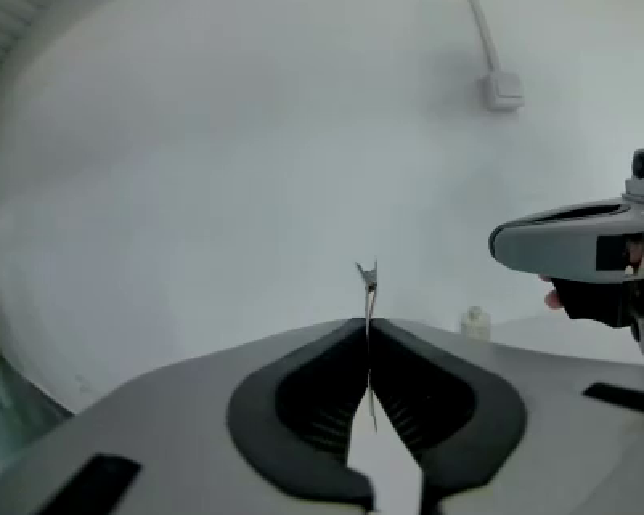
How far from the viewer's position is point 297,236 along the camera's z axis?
550mm

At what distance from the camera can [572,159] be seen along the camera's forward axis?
1.254 ft

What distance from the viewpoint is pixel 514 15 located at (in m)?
0.311

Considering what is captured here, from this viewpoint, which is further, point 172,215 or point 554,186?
point 172,215

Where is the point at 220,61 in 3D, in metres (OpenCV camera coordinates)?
(-0.287, -0.487, 0.488)

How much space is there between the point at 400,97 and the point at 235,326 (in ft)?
2.269

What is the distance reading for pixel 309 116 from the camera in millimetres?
484

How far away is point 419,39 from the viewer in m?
0.392

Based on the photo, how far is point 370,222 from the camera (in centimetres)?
51.4

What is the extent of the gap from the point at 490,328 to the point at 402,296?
245 mm

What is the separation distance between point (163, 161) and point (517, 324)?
101.0 cm

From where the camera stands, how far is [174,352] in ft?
2.311

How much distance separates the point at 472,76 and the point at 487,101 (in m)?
0.076

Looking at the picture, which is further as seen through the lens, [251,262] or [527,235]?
[251,262]

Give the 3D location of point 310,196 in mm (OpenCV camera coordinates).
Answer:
(-27, -133, 525)

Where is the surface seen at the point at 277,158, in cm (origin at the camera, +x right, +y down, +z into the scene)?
(-10.7, -22.1, 51.9)

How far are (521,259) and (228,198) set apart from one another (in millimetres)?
578

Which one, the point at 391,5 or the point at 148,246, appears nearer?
the point at 391,5

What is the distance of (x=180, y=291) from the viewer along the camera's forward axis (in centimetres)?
64.7

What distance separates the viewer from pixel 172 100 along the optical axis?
534 mm

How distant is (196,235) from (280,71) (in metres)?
0.454
